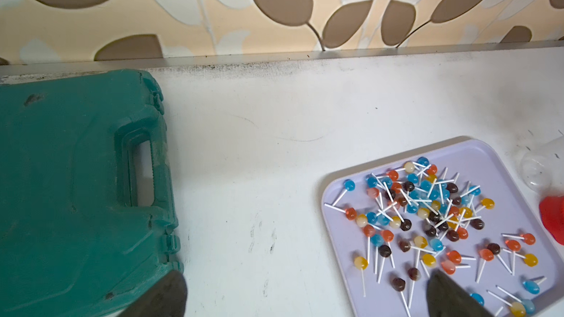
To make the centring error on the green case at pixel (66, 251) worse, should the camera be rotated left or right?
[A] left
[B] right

[B] right

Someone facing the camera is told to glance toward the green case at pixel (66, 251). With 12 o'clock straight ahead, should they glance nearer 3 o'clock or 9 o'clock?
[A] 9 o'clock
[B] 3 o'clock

[B] 3 o'clock

